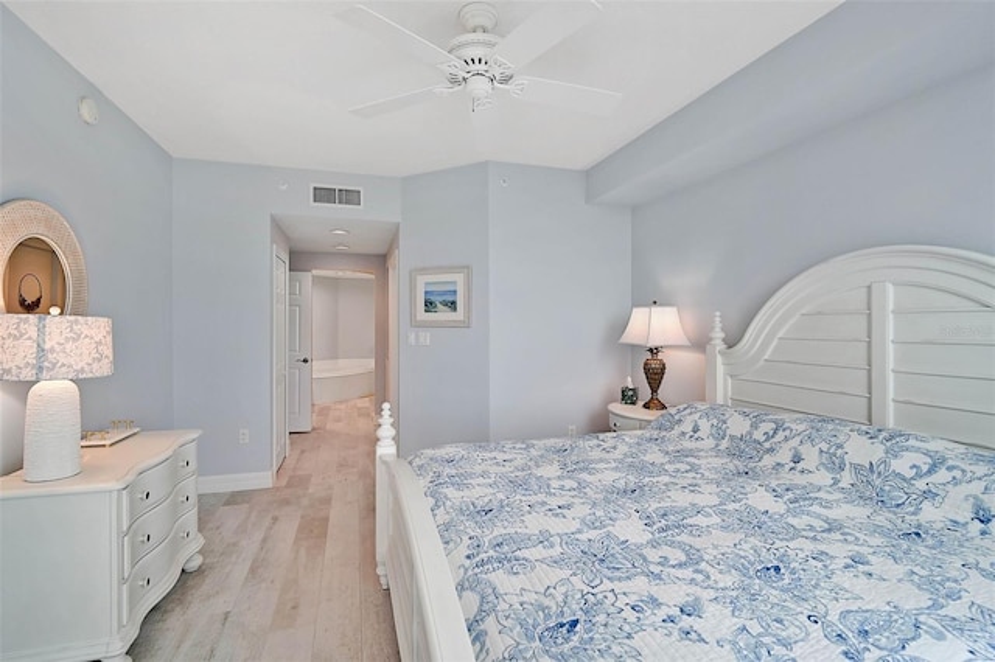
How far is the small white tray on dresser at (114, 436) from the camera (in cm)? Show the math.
Endpoints: (82, 438), (139, 432)
Physical size: about 26.6 cm
Size in pixels = sqrt((139 - 82)^2 + (438 - 432)^2) = 57 px
Focal length: about 480 px
Depth = focal length * physical size / size in pixels = 480 * 26.6 / 57 = 224.0 cm
